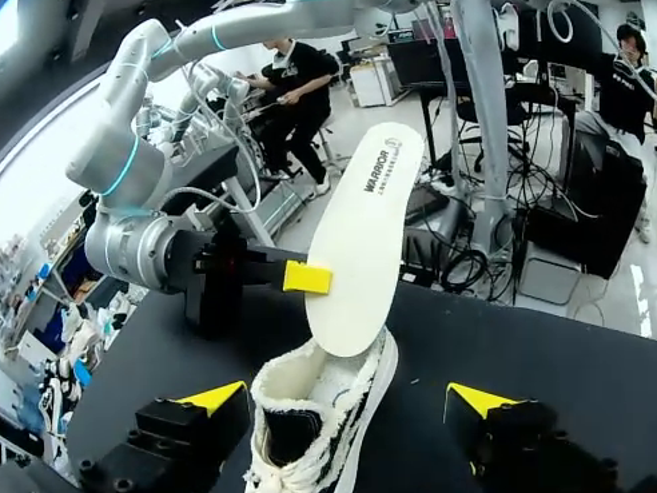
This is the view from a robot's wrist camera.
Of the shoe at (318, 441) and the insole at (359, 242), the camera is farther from the insole.
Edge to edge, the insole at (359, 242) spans 7.9 centimetres.
